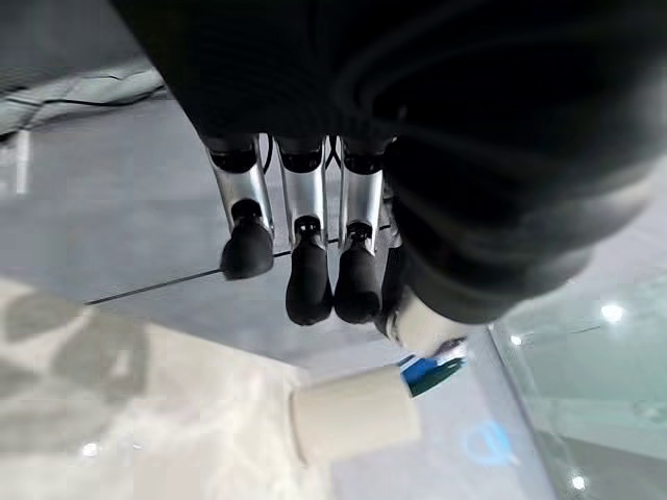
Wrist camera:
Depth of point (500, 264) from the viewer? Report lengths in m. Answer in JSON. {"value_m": 0.069}
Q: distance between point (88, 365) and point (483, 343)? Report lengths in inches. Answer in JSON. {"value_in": 22.8}
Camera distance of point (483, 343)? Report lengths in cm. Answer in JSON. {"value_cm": 57.1}
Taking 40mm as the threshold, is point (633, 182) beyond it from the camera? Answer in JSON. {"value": true}
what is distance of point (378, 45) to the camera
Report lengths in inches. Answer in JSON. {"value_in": 2.0}
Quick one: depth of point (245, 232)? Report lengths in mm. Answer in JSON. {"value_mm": 133}
